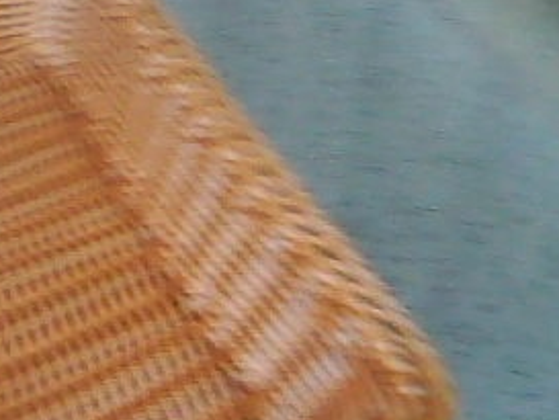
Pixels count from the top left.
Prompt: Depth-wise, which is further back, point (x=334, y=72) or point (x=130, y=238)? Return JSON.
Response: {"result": "point (x=334, y=72)"}

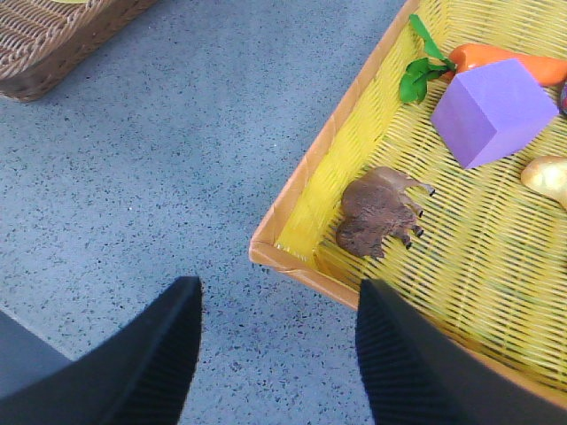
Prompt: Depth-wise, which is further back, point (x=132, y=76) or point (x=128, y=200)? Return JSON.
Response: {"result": "point (x=132, y=76)"}

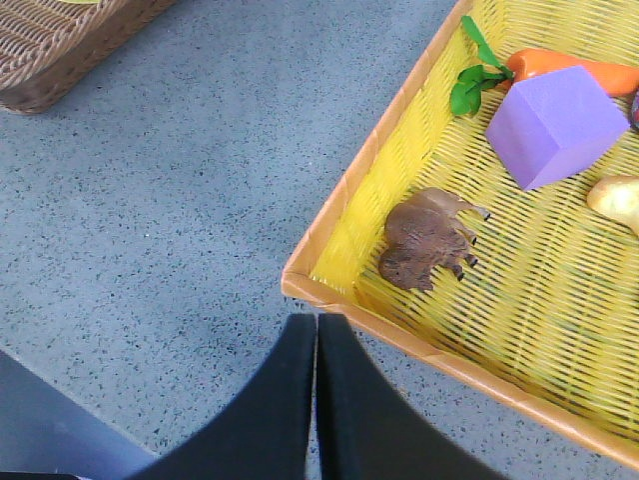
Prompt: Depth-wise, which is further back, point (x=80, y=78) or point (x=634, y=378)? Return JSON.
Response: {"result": "point (x=80, y=78)"}

